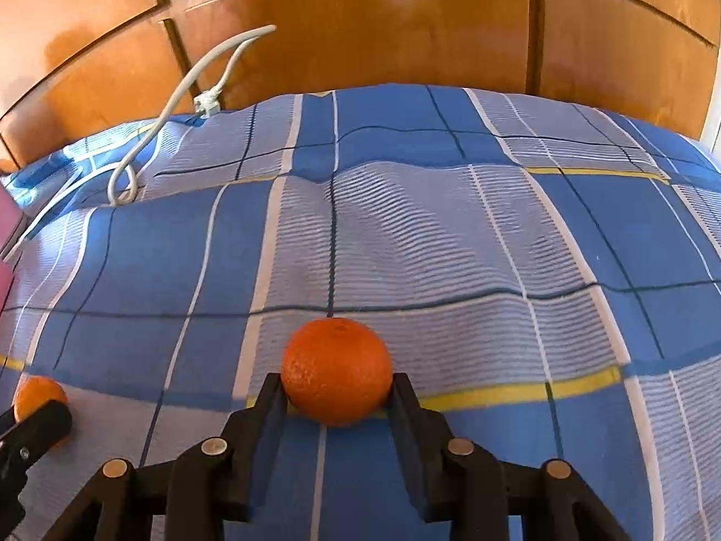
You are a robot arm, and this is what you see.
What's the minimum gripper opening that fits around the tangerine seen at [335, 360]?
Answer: 1.4 in.
